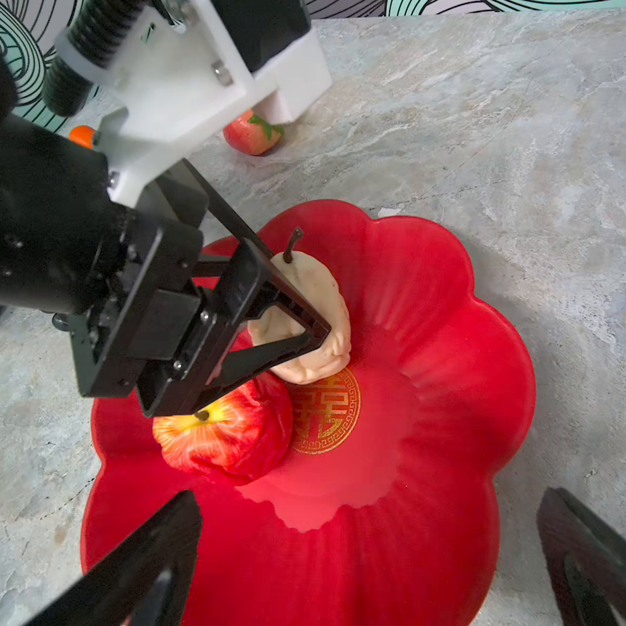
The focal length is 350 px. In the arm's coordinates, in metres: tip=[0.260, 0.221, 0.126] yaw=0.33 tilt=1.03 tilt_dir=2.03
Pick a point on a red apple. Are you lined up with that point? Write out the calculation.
Red apple: at (226, 443)
Where the gripper would land if lowered straight down: (405, 525)
Offset right in the image ≈ -0.086 m
Offset up in the image ≈ 0.032 m
Image right, in the arm's axes = (cos(yaw), sin(yaw)) = (cos(0.33), sin(0.33)) = (0.946, 0.324)
Image up, in the arm's axes = (-sin(yaw), cos(yaw)) = (-0.324, 0.946)
Move = offset right × image right + offset up × image up = -0.086 × (0.946, 0.324) + 0.032 × (-0.324, 0.946) = (-0.092, 0.002) m
New position = tip + move = (0.260, 0.221) + (-0.092, 0.002) = (0.168, 0.223) m
Distance to move = √((-0.092)² + 0.002²) = 0.092 m
Lined up (within 0.02 m)? 0.092 ≥ 0.02, so no
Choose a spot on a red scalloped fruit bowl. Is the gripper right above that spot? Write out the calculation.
Red scalloped fruit bowl: at (362, 535)
Where the gripper would land if lowered straight down: (405, 525)
Offset right in the image ≈ -0.024 m
Offset up in the image ≈ -0.005 m
Image right, in the arm's axes = (cos(yaw), sin(yaw)) = (cos(0.33), sin(0.33)) = (0.946, 0.324)
Image up, in the arm's axes = (-sin(yaw), cos(yaw)) = (-0.324, 0.946)
Move = offset right × image right + offset up × image up = -0.024 × (0.946, 0.324) + (-0.005) × (-0.324, 0.946) = (-0.021, -0.013) m
New position = tip + move = (0.260, 0.221) + (-0.021, -0.013) = (0.239, 0.208) m
Distance to move = √((-0.021)² + (-0.013)²) = 0.025 m
Lined up (within 0.02 m)? 0.025 ≥ 0.02, so no
